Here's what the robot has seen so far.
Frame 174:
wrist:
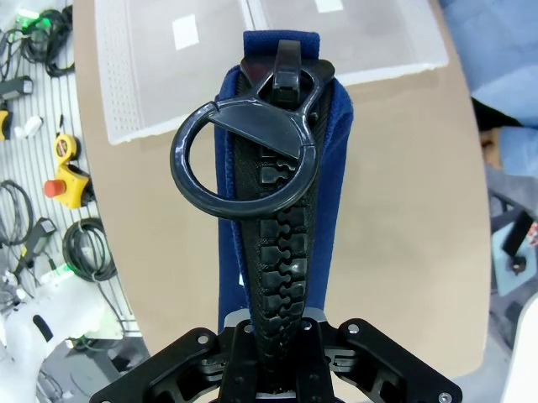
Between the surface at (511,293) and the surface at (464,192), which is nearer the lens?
the surface at (464,192)

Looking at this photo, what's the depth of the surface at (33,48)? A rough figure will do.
about 21 inches

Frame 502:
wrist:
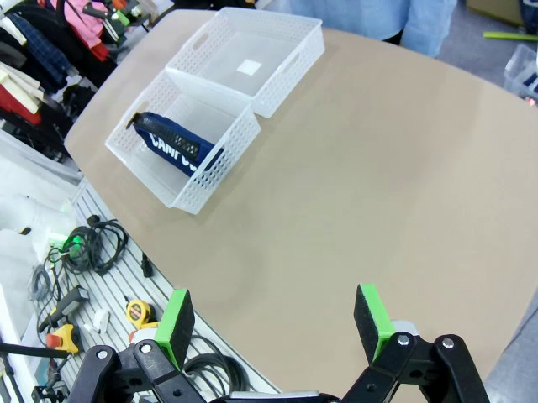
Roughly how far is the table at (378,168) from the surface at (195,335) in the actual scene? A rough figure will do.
about 19 inches

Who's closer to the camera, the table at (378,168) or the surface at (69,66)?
the table at (378,168)

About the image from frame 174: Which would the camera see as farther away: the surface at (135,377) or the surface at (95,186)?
the surface at (95,186)

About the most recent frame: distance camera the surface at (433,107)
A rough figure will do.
about 17 inches

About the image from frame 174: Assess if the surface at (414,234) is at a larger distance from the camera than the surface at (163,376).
yes

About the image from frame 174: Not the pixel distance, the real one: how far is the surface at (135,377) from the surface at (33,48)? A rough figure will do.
about 34 inches

